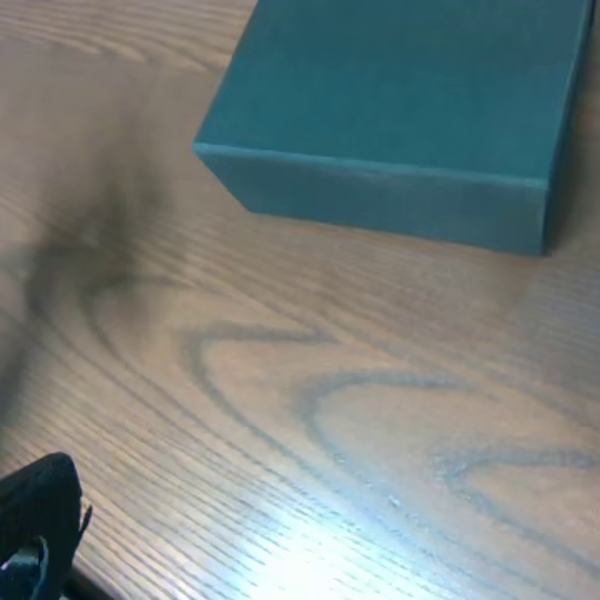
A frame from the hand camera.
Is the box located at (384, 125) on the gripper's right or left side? Right.
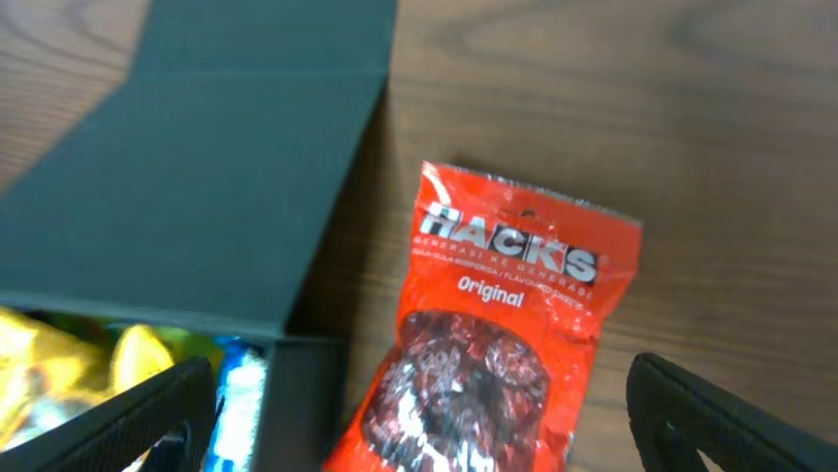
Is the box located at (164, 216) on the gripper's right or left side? Left.
